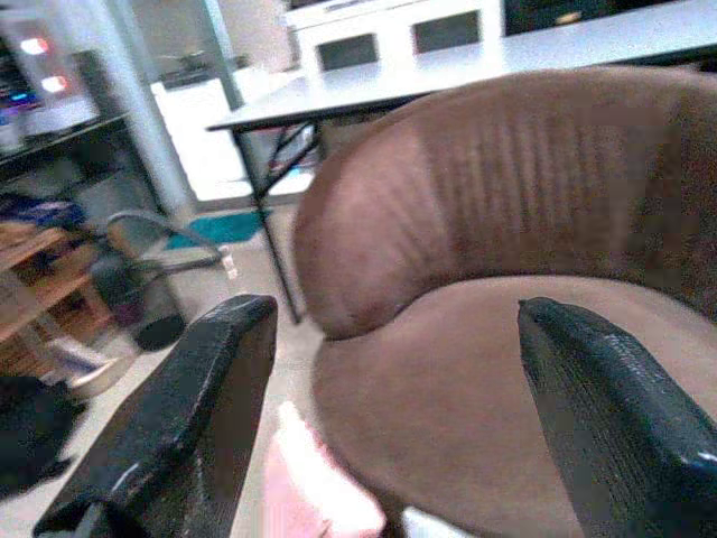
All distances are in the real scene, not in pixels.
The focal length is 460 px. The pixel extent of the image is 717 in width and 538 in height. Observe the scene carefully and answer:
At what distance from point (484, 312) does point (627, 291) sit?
256 millimetres

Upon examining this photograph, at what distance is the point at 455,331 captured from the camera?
767 mm

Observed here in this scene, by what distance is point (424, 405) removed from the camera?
645mm

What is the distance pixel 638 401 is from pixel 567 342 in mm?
18

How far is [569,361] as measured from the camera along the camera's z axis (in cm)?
7.9

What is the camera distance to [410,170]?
851 millimetres

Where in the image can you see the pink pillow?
[316, 497]

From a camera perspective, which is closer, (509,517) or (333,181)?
(509,517)

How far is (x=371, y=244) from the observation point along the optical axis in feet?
2.65

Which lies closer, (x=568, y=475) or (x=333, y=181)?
(x=568, y=475)

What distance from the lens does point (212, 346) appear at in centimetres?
7.3

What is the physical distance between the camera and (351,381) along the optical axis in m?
0.74

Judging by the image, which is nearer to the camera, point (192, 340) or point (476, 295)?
point (192, 340)

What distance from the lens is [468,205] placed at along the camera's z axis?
0.86 meters

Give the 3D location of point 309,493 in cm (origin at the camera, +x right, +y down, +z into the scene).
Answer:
(-7.6, 31.3, 63.3)

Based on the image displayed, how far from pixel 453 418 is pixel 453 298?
0.968 ft

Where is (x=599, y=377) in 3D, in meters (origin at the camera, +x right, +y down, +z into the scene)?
(0.036, 0.016, 0.069)

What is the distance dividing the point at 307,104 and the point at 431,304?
1.965ft
